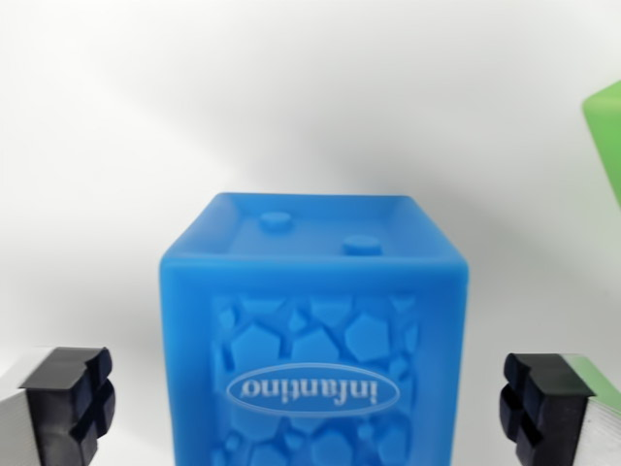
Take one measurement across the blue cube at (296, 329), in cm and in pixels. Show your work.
Real size ≈ 5.4 cm
Edge pixels: (163, 329), (462, 329)
Apparent size = 462 − 163 = 299 px
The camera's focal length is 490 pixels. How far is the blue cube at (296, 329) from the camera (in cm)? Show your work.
Distance from the camera = focal length × real size / apparent size = 490 × 5.4 / 299 = 8.8 cm
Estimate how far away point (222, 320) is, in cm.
8.9
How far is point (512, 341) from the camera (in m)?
0.145
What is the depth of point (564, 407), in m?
0.089
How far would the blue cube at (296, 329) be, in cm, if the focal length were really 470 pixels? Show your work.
Distance from the camera = focal length × real size / apparent size = 470 × 5.4 / 299 = 8.5 cm
